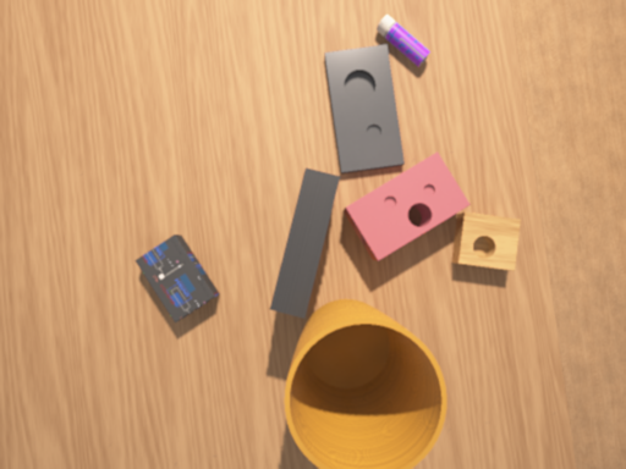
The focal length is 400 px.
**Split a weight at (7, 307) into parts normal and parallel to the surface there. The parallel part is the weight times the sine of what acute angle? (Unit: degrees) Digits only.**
0

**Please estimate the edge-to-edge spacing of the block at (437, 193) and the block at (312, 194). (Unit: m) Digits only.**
0.015

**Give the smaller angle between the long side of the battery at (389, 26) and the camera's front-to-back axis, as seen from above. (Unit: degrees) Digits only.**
48

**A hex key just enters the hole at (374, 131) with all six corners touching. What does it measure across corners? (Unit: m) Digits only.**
0.019

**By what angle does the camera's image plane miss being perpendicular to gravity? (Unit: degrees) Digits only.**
2

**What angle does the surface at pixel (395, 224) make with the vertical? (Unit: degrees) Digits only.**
90

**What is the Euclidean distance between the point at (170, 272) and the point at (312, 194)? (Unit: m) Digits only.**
0.197

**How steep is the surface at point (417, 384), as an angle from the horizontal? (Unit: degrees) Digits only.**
88

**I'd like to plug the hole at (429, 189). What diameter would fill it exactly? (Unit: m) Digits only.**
0.014

